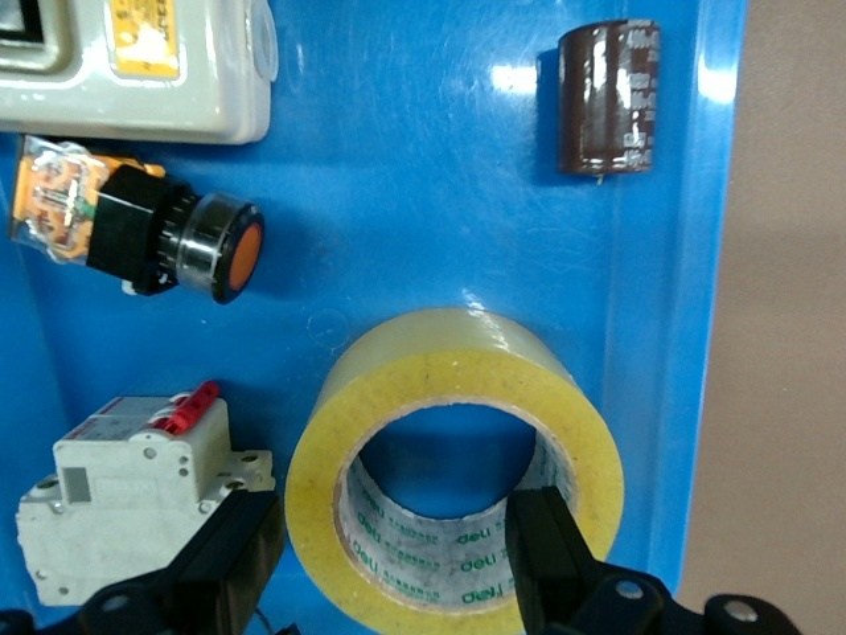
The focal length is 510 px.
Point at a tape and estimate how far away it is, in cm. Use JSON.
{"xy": [454, 463], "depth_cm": 21.4}
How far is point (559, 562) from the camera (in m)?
0.118
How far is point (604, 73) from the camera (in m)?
0.150
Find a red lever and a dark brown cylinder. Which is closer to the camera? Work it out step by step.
Red lever: at (194, 408), depth ~ 18.2 cm
Dark brown cylinder: at (607, 95), depth ~ 15.1 cm
Comparison: 15.1 < 18.2
Closer: dark brown cylinder
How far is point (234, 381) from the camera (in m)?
0.199
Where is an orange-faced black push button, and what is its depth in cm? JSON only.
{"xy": [184, 248], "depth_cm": 15.4}
